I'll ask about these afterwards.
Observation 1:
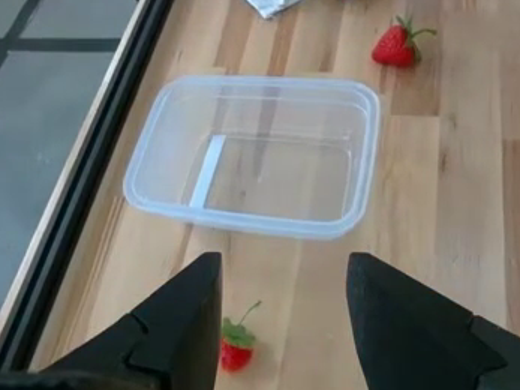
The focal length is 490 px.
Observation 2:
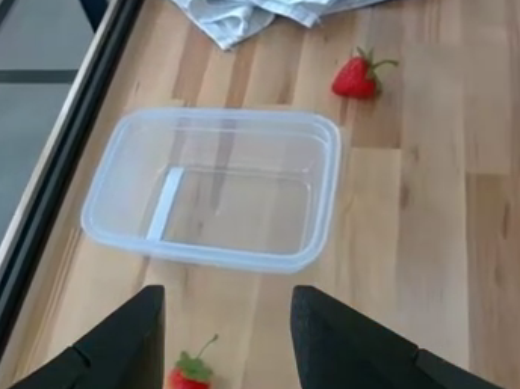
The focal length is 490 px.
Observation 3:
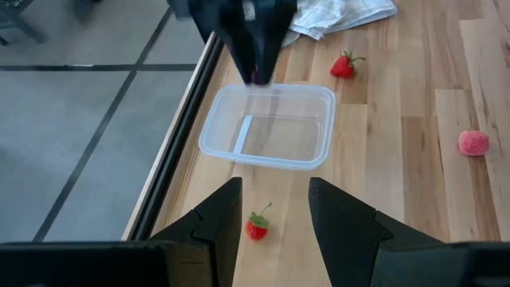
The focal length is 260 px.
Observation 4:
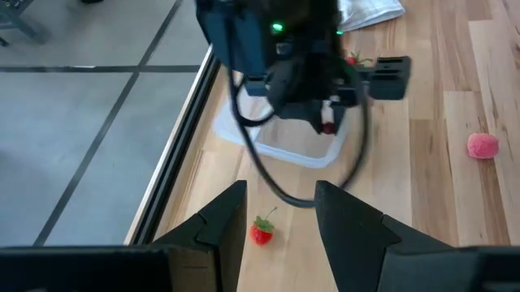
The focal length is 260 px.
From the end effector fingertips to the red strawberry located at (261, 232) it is 22.1 cm.
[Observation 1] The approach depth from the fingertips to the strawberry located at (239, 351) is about 16.4 cm.
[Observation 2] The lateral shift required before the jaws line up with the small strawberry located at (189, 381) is 1.3 cm to the left.
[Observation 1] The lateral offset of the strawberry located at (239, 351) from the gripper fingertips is 1.7 cm to the left.
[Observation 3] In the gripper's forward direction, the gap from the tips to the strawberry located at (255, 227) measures 16.6 cm.
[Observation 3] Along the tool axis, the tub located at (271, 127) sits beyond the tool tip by 28.7 cm.
